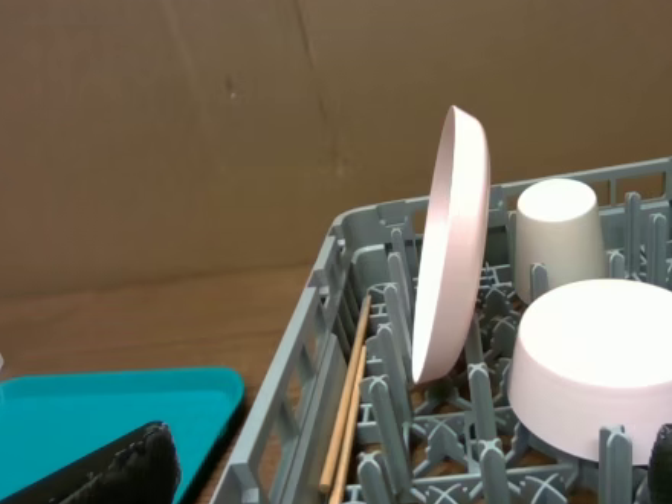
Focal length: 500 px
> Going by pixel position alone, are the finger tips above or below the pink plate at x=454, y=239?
below
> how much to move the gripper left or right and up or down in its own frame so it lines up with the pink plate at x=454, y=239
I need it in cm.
2.1 cm to the right and 2.0 cm down
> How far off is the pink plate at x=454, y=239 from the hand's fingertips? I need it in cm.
16.7 cm
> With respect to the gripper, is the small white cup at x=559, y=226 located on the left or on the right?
right
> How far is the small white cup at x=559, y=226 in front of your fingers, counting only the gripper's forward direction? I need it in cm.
25.9 cm
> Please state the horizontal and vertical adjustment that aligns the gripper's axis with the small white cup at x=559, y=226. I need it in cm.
10.3 cm to the right and 4.8 cm down
